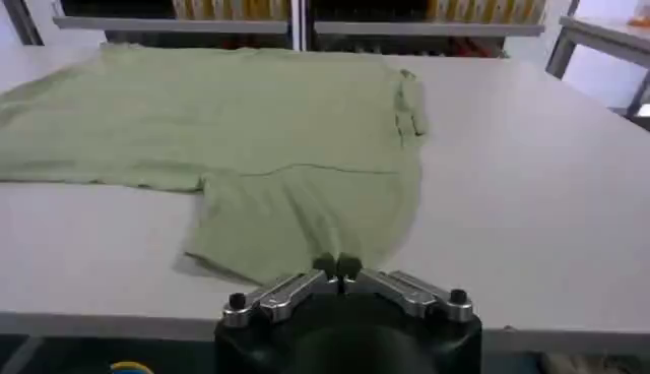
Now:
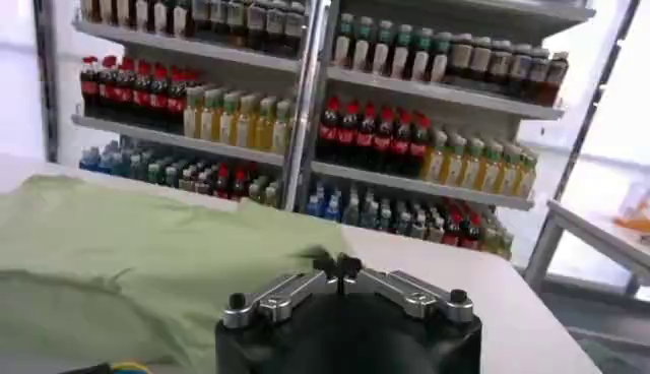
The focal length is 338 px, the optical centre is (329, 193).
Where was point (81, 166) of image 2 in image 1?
hidden
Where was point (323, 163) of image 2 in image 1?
[326, 21]
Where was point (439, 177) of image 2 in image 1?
[447, 15]
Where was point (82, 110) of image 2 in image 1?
[61, 9]
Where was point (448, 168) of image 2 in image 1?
[456, 2]
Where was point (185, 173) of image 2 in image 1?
hidden
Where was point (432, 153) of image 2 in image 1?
out of view
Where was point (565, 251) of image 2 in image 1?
[572, 82]
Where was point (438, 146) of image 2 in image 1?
out of view
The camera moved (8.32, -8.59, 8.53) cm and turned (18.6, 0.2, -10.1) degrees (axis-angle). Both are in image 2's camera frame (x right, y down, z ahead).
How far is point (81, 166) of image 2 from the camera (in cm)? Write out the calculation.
Same point in image 1: hidden, so can't triangulate
Depth ≈ 140.1 cm
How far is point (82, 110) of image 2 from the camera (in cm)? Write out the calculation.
Same point in image 1: (61, 9)
Lens distortion: small
Without the rotation = (61, 9) rotated by (-18.6, -0.2, 10.1) degrees = (116, 96)
Parallax in x = 116 - 82 = 34 px
Pixels from centre = 116 - 329 = -213 px
Depth = (focal length · move right - pixels from centre · move ahead) / parallax = (338 · 8.32 - (-213) · 8.53) / 34 = (2812.16 - (-1816.89)) / 34 = 4629.05 / 34 = 136.1 cm
